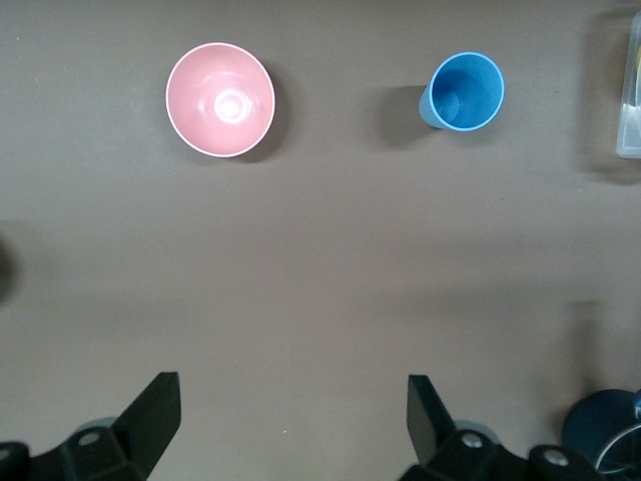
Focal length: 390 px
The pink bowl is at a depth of 51.7 cm.
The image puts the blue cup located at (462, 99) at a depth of 51.0 cm.
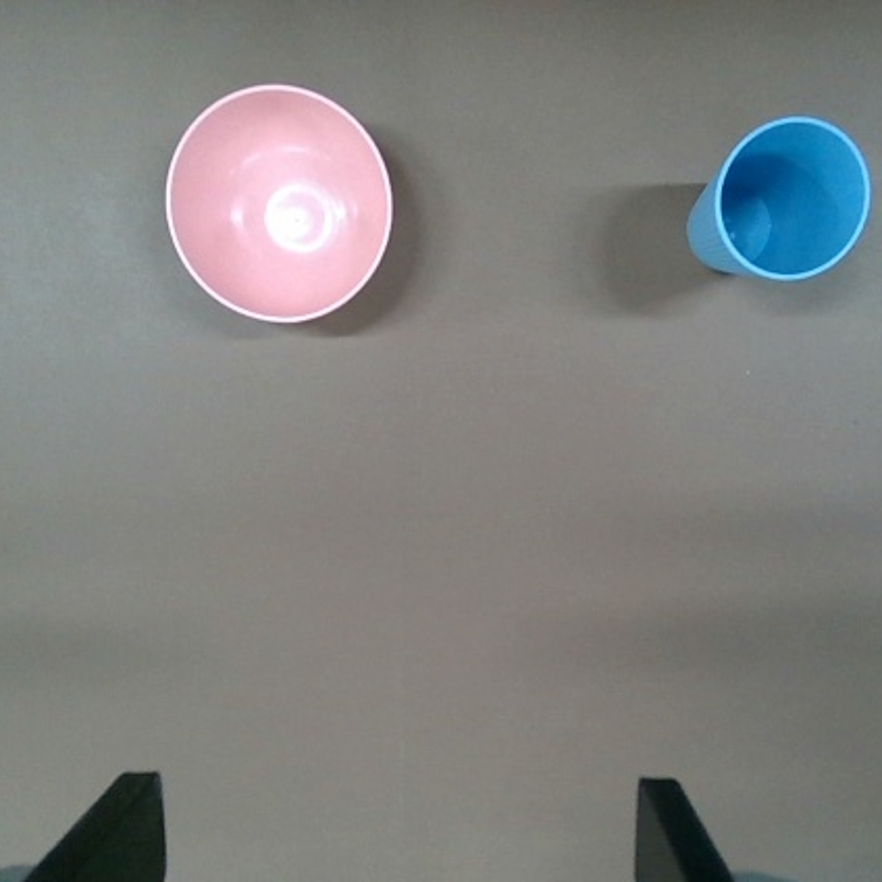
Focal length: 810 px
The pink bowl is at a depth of 51.5 cm.
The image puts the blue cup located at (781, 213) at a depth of 50.8 cm.
